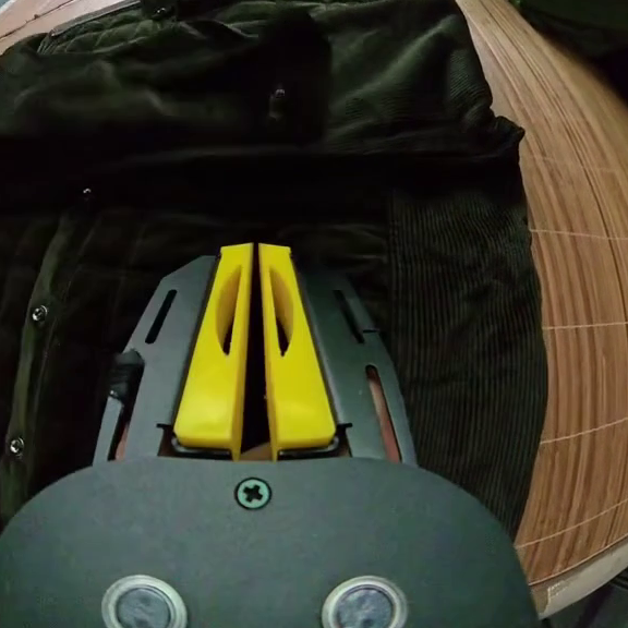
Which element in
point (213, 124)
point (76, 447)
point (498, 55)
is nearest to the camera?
point (76, 447)

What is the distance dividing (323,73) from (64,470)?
34.1 centimetres

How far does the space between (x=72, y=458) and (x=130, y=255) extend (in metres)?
0.14

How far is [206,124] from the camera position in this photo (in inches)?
6.98

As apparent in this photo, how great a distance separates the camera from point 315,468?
0.05 m

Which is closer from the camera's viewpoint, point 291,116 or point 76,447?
point 76,447

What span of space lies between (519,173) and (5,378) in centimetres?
41.5

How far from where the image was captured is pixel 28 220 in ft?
0.55

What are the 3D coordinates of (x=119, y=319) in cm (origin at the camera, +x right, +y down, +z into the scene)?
(-11.4, 0.7, 15.5)

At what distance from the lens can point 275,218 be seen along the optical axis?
174mm

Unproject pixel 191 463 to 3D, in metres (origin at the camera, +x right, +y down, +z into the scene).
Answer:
(-0.021, 0.029, 0.051)

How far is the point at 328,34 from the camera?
0.678 ft

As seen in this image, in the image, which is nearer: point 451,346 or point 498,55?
point 451,346

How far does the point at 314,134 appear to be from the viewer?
17.7cm

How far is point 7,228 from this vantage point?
0.16 metres

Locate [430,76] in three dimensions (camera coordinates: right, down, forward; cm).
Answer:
(10.2, -18.0, 18.7)

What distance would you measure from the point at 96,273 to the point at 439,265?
0.21 meters

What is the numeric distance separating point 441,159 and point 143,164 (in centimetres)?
20.5

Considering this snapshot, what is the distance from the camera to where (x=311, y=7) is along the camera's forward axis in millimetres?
230

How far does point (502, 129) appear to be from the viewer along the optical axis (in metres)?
0.17

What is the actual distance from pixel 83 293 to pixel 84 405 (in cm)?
7.1

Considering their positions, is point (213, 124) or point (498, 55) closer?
point (213, 124)

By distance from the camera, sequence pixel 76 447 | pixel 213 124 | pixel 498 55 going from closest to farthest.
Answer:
pixel 76 447, pixel 213 124, pixel 498 55
